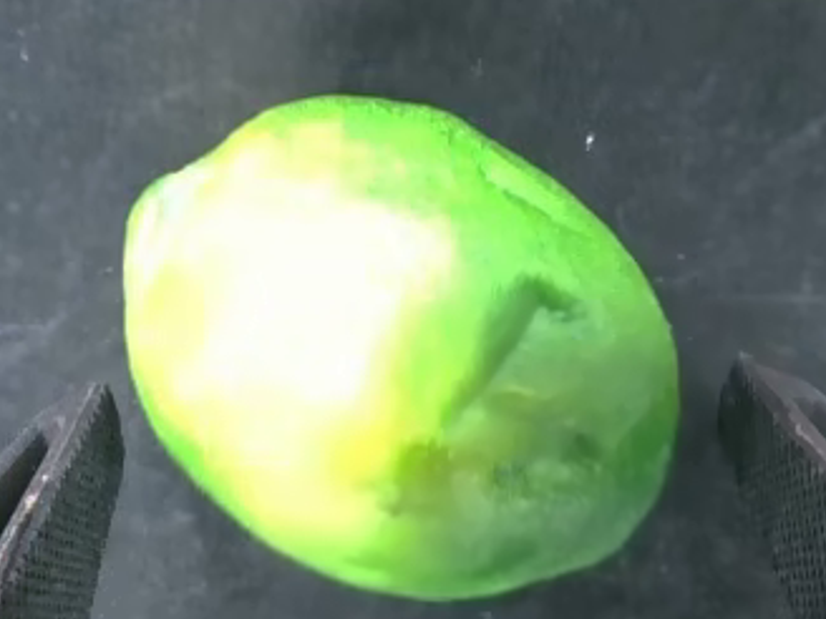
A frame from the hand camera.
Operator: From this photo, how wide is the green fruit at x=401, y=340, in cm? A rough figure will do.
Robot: Looks like 7 cm.
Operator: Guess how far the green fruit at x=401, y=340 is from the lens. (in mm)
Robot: Approximately 86 mm.
